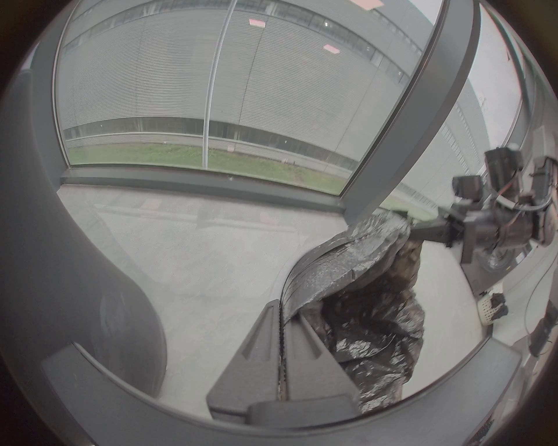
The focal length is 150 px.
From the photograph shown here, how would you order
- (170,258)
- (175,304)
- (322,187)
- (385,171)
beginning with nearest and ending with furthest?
(175,304), (170,258), (385,171), (322,187)

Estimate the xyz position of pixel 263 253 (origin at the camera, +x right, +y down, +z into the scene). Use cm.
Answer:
(-4.6, 8.9, 44.2)

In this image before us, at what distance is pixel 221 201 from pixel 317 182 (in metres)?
0.411

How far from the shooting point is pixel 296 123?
446 mm

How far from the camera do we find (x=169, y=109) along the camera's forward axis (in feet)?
1.110

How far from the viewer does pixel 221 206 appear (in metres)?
0.512

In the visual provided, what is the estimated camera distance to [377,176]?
50.3 centimetres

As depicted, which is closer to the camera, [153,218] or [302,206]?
[153,218]

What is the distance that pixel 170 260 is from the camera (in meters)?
0.337

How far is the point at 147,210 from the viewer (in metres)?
0.400

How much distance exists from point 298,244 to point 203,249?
30.0 cm

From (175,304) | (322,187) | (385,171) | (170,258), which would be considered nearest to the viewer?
(175,304)

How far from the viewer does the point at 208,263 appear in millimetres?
370

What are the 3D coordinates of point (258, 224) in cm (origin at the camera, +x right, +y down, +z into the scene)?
(-6.9, 0.2, 51.0)

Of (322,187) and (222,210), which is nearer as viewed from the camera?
(222,210)

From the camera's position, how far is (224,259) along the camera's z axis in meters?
0.392

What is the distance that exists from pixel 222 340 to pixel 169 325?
122mm

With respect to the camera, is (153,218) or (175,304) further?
(153,218)

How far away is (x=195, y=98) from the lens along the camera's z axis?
0.338 meters

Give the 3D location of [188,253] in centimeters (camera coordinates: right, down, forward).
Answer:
(-24.4, 8.1, 36.8)

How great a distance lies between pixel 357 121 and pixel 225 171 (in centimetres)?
53.3

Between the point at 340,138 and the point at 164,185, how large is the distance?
0.669 metres

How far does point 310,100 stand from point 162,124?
492mm
